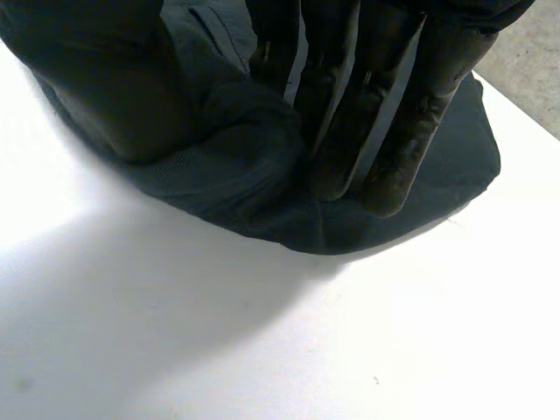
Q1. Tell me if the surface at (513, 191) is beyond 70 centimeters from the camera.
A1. No

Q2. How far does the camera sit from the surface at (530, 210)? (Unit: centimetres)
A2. 27.9 centimeters

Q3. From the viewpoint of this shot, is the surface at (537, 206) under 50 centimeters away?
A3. Yes

